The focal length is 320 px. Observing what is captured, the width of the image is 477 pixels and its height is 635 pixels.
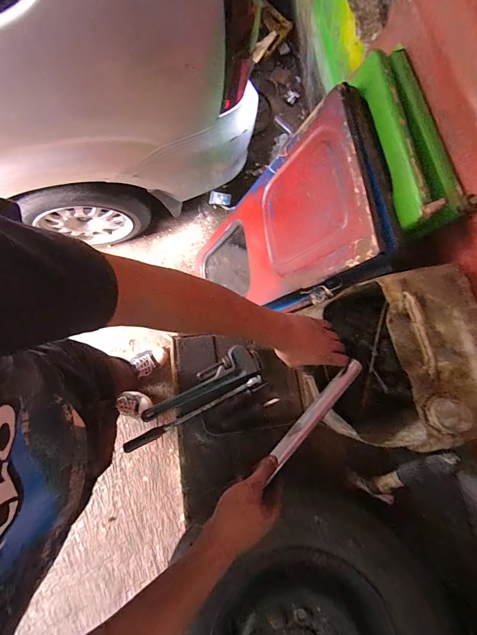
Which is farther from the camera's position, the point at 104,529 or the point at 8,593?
the point at 104,529

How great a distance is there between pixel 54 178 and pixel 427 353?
1.086 meters

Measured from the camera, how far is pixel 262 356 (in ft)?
2.658

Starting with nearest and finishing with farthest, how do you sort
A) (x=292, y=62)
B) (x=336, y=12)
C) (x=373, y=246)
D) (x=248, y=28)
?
(x=373, y=246), (x=248, y=28), (x=336, y=12), (x=292, y=62)

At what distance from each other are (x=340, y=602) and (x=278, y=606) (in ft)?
0.368

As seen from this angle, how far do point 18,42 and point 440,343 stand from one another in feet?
3.312

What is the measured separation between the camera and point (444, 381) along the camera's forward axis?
58.7 centimetres

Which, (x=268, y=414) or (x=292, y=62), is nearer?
(x=268, y=414)

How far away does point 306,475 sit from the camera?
32.17 inches

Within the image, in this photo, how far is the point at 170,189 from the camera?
1202 millimetres

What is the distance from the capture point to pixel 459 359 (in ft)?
1.922

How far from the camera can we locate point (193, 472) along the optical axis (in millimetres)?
777

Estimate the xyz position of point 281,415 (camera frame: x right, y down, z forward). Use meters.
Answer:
(0.092, 0.219, 0.811)

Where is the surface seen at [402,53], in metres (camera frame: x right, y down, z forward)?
(0.312, -0.511, 0.592)

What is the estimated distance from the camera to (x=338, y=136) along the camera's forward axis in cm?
60.1

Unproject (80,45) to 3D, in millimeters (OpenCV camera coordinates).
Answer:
(-362, -625, 623)

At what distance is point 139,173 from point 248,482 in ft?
3.187

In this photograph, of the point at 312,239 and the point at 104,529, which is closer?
the point at 312,239

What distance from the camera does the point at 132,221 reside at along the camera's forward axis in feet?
4.314

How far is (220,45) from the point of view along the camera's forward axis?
69.9 cm

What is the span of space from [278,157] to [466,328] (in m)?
0.538

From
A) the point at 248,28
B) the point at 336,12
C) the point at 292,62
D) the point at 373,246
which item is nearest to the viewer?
the point at 373,246

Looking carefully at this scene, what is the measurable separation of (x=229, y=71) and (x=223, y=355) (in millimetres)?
743
